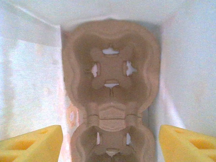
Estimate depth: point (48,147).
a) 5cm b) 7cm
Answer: b
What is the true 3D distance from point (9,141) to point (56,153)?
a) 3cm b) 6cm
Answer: a
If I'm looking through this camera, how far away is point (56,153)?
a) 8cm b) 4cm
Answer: a
